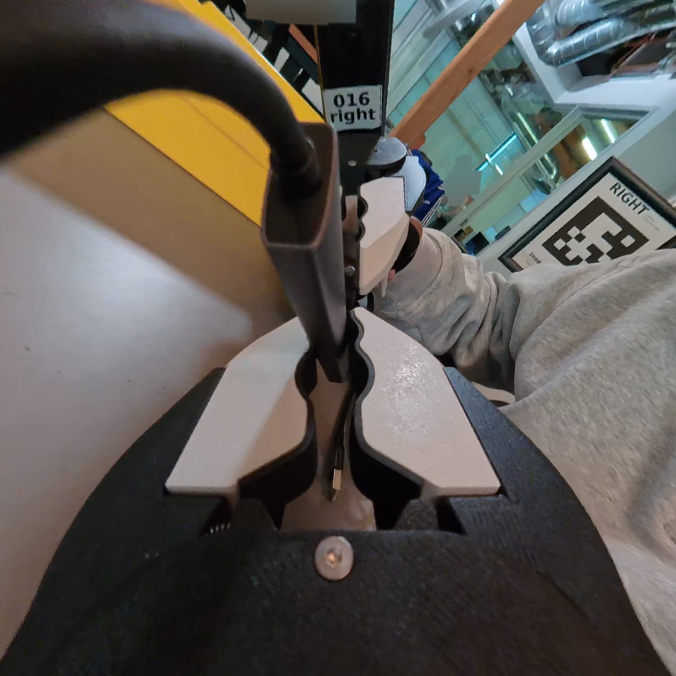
Which of the pale grey worktop near (74, 322) and the yellow plastic bin near (210, 127) is the camera farther from? -> the yellow plastic bin
how far away is point (276, 471) from the camera in this shot -> ~2.7 inches
Checking: how far is point (304, 483) from my camera right now? -> ~3.0 inches
From this vantage point, how far off is point (232, 494)? -> ~2.5 inches
Tell me if point (640, 296) is beyond 5 inches from the camera. -> yes
Which has the lower depth value, point (197, 91) or point (179, 473)? -> point (197, 91)
What's the distance to point (486, 93) from the camera position? -> ~186.9 inches
